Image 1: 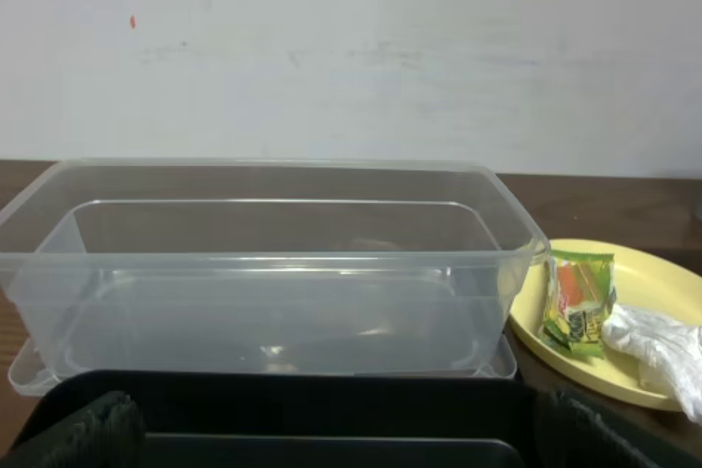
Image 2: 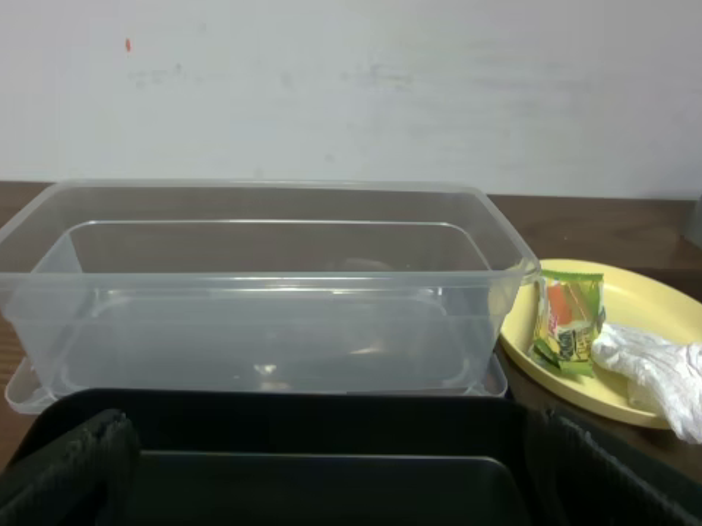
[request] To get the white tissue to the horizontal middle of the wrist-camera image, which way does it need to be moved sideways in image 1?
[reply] Left
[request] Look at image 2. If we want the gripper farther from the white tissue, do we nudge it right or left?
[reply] Left
